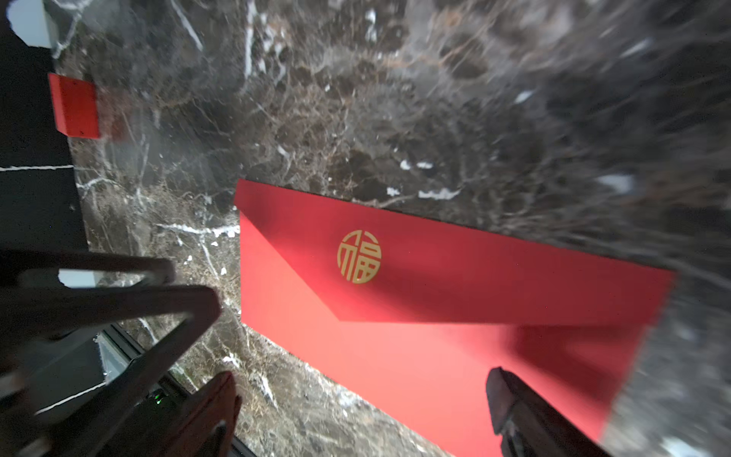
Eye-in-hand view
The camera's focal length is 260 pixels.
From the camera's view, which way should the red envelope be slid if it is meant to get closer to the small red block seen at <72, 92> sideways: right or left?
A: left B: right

A

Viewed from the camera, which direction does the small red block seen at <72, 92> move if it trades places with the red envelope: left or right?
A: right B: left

A

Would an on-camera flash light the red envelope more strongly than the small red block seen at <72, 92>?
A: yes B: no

A

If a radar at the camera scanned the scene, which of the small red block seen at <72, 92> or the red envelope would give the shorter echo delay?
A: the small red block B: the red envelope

B

